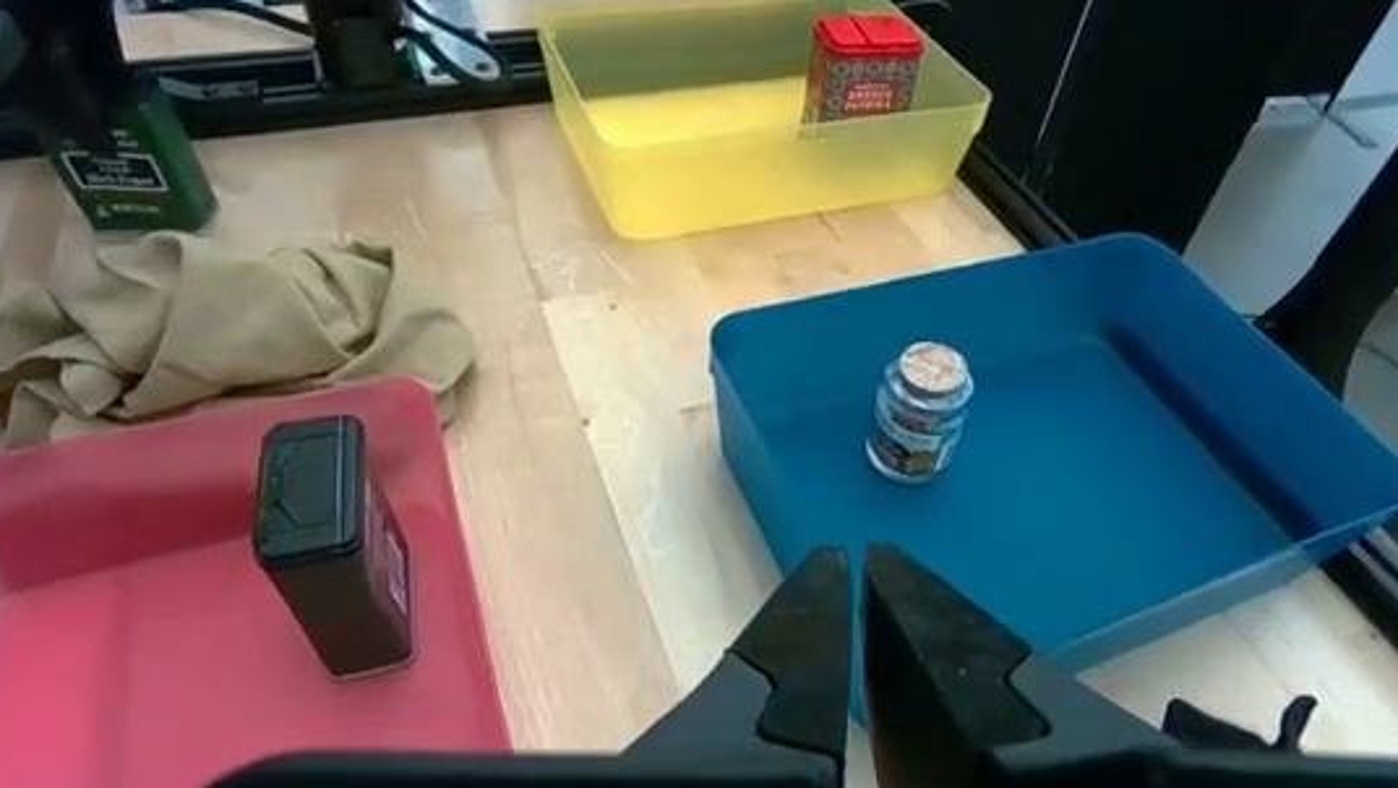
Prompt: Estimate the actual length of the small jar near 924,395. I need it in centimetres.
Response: Approximately 6.6 cm.

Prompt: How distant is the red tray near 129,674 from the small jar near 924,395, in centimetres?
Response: Around 32.3 cm, point to point.

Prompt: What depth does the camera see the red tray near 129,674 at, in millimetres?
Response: Somewhere near 303 mm.

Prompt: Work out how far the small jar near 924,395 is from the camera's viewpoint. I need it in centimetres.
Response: I'd estimate 36.1 cm.

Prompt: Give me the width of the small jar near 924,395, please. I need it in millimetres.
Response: I'd put it at 38 mm.

